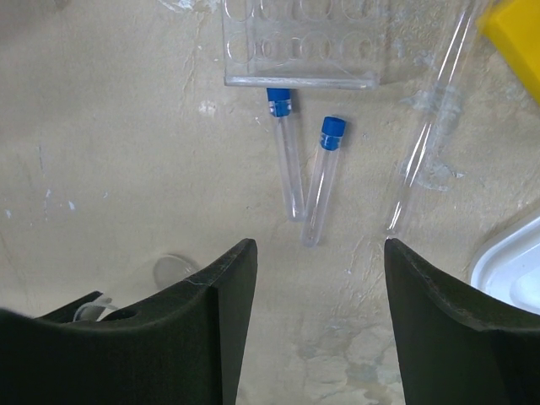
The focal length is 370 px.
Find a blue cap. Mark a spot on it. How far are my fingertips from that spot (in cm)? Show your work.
Where the fingertips would meet: at (320, 246), depth: about 15.0 cm
Blue cap: at (333, 124), depth: about 20.4 cm
Ahead = object depth - fingertip depth = 20.4 - 15.0 = 5.4 cm
Right of the fingertips: about 0.7 cm
Down from the fingertips: about -6.2 cm
Straight-line distance = sqrt(ahead^2 + right^2 + down^2) = sqrt(5.4^2 + 0.7^2 + (-6.2)^2) = 8.3 cm
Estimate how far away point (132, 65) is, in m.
0.231
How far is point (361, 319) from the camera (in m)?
0.260
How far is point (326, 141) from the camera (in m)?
0.210
